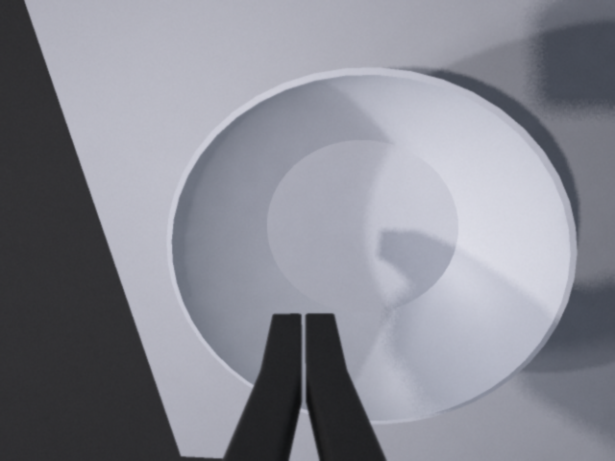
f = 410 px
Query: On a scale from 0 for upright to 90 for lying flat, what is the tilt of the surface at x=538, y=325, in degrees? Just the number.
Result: 14
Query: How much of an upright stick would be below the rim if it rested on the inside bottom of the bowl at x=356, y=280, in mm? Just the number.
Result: 50
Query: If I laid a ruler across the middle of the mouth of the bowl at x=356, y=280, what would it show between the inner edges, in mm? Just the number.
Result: 178
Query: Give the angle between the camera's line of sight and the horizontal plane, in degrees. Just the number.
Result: 64
